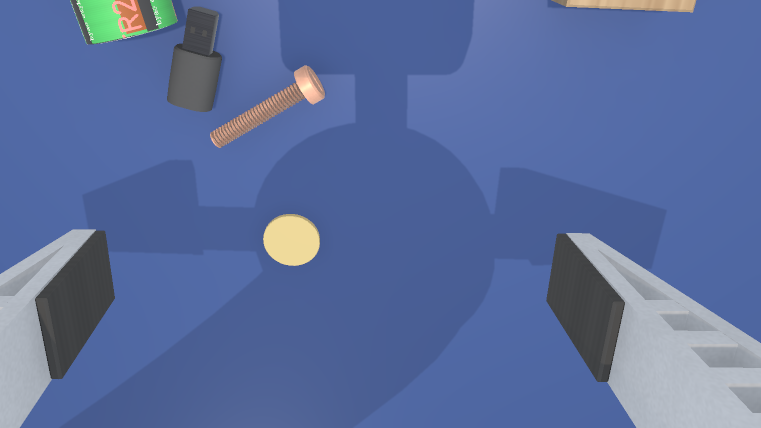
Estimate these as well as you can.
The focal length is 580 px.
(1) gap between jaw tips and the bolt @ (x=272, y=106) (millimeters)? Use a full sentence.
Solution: The distance separating the bolt @ (x=272, y=106) from the fingertips is 67 millimeters.
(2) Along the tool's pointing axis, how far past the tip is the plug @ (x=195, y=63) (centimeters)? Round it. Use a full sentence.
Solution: Moving straight along its axis, the tool tip reaches the level of the plug @ (x=195, y=63) after 6 centimeters.
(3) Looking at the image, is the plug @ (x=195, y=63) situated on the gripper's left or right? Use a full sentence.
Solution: Relative to my fingers, the plug @ (x=195, y=63) is on my left.
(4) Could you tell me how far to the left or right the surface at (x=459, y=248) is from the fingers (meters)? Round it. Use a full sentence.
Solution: Measured sideways from the fingers, the position of the surface at (x=459, y=248) is 0.04 meters to the right.
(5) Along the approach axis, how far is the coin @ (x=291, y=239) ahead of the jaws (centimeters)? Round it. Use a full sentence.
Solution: The coin @ (x=291, y=239) lies ahead of the gripper tips, along the gripper axis, by 7 centimeters.
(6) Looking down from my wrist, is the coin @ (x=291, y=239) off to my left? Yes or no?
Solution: yes
